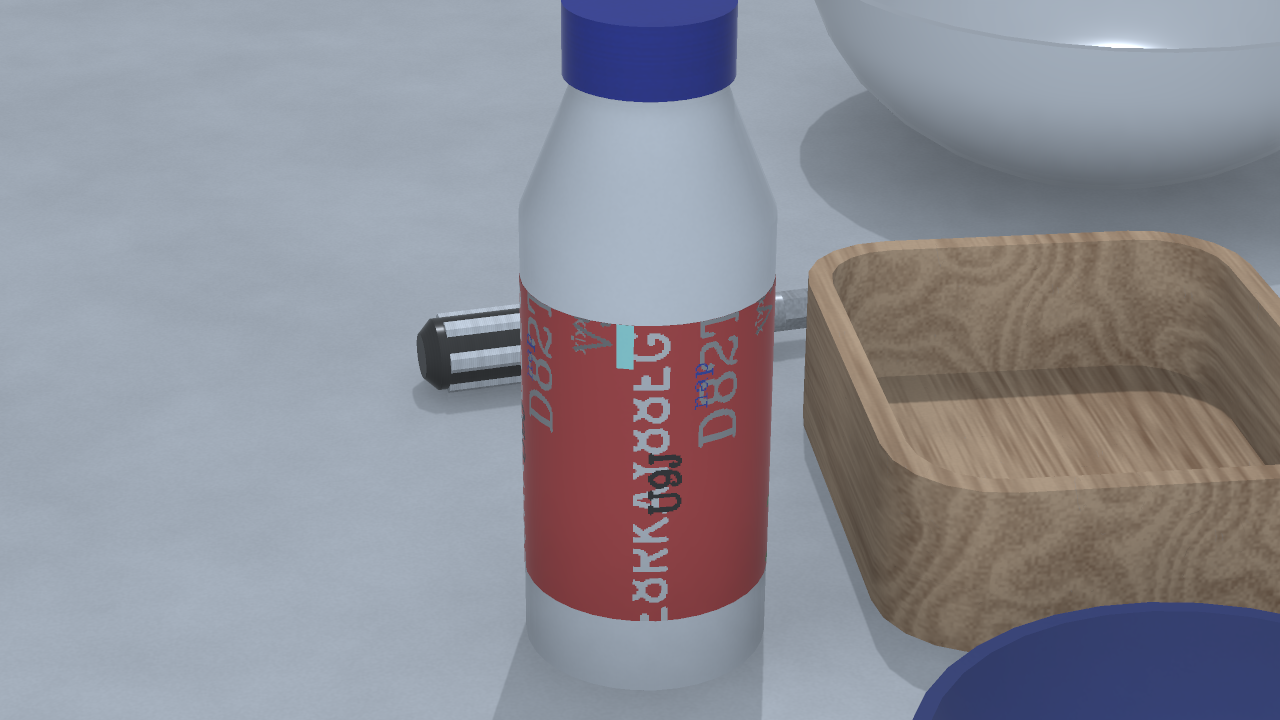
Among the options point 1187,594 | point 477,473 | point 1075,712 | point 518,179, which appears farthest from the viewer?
point 518,179

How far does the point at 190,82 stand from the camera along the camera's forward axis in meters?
0.73

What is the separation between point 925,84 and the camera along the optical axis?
2.041 feet

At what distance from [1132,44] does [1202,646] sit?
13.65 inches

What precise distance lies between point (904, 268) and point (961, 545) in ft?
0.36

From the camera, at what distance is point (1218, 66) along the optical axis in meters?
0.59

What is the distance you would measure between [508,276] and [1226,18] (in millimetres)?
256

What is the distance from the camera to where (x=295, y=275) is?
601 millimetres

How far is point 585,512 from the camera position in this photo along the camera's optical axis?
42.2 cm

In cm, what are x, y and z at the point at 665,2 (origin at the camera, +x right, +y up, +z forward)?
(0.4, 6.0, 39.9)

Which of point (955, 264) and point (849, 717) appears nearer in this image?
point (849, 717)

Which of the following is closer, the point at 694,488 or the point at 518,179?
the point at 694,488

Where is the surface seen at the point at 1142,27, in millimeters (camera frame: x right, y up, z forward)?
(155, 102, 731)

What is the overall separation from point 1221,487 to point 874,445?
65 millimetres

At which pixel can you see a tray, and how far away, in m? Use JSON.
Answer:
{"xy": [1047, 403], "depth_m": 0.533}

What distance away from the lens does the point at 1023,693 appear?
41.0 cm

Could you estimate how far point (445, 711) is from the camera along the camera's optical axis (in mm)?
429

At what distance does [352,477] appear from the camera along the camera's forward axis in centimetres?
50.7
